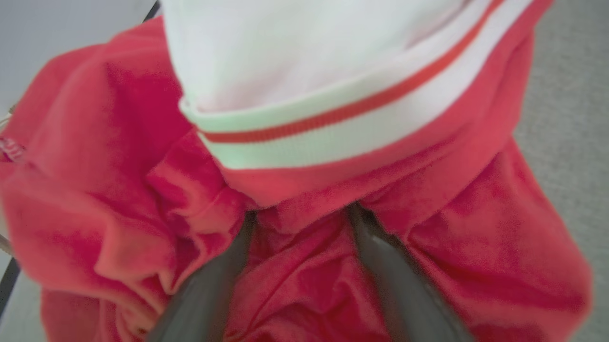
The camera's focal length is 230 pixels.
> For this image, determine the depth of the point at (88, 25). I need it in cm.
Approximately 43.2 centimetres
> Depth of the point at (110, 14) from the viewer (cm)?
Approximately 46.2 centimetres
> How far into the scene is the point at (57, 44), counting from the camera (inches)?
Approximately 15.4 inches
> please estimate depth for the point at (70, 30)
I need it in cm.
Approximately 40.4 centimetres
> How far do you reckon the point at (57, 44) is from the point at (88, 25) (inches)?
Approximately 2.9 inches
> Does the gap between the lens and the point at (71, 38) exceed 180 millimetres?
Yes
